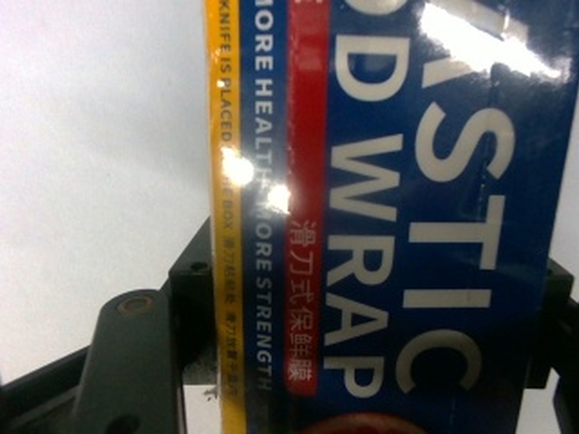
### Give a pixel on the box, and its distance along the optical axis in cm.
[435, 181], 5.0 centimetres

